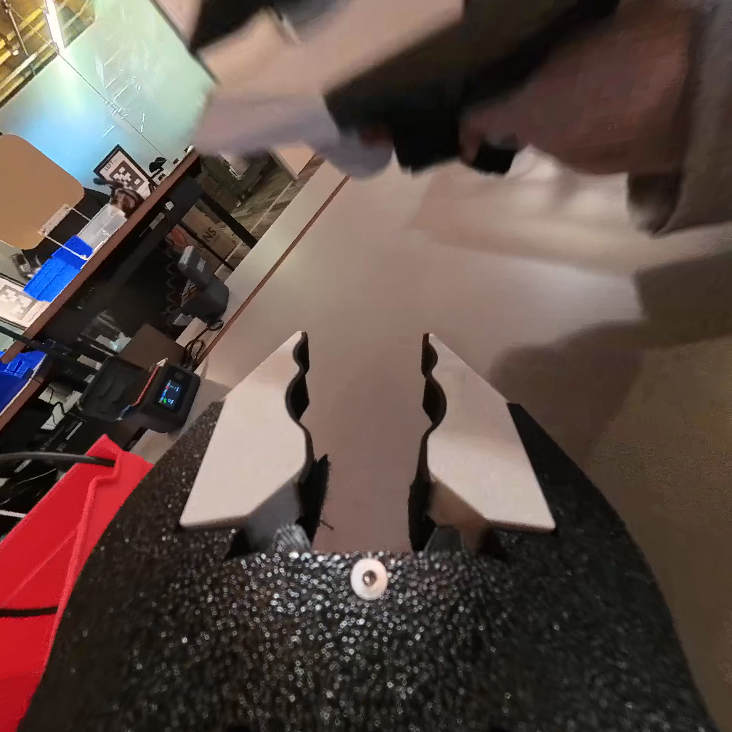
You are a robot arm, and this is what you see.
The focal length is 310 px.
Operator: Judging by depth only, is the spot at x=36, y=677 nearer to the viewer than the spot at x=117, y=430? Format: JSON
Robot: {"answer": true}
Operator: depth of the spot at x=45, y=34
(Unit: centimeters) Round it. Format: JSON
Robot: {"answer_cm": 240}
Operator: Depth to the spot at x=161, y=287, please. (Unit: centimeters) Round it. Format: JSON
Robot: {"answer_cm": 161}
Operator: What distance separates the spot at x=657, y=429 from the camera? (Unit: centimeters) Round it. Format: JSON
Robot: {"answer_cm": 12}
Operator: For this photo, is the spot at x=409, y=207 or the spot at x=350, y=338 closer to the camera? Format: JSON
Robot: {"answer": "spot at x=350, y=338"}
Operator: How far does the spot at x=161, y=287 sit from the spot at x=45, y=34? (Unit: centimeters) Round it. Format: JSON
Robot: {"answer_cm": 273}
